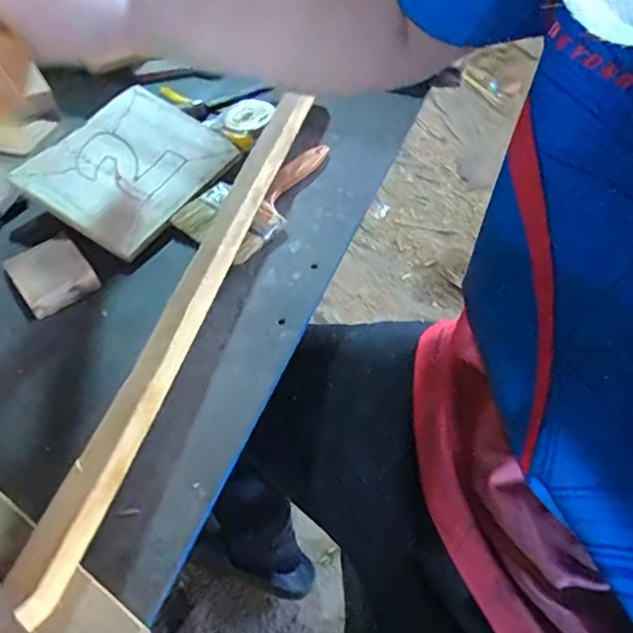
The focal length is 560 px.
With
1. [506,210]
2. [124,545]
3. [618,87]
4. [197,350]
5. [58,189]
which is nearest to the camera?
[618,87]

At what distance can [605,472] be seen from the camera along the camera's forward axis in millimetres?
276

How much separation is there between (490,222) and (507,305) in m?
0.051

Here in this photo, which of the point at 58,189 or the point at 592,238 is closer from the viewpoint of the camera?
the point at 592,238

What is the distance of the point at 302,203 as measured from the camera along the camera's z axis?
571mm

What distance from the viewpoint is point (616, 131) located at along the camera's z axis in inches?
10.17

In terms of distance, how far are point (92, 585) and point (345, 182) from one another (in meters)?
0.428

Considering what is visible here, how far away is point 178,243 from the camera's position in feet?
1.739

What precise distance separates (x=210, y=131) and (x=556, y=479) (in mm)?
475

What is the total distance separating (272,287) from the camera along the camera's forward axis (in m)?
0.499

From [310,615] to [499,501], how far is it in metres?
0.779

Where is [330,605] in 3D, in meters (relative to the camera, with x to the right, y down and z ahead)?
(0.025, 0.518, 1.008)

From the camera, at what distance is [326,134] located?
2.029 ft

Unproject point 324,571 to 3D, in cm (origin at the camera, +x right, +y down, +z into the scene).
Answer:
(1.5, 47.1, 103.8)

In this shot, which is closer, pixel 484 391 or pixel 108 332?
pixel 484 391

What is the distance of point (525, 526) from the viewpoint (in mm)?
335

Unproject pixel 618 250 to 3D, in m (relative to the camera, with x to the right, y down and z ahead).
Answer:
(0.145, -0.032, 0.269)

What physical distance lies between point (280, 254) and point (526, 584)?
32.9 cm

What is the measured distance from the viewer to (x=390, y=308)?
58.33 inches

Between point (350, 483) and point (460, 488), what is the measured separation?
130mm

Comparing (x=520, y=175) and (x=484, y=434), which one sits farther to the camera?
(x=484, y=434)

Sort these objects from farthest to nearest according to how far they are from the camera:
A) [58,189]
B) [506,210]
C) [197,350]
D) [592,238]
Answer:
[58,189] → [197,350] → [506,210] → [592,238]

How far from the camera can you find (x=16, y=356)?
451mm
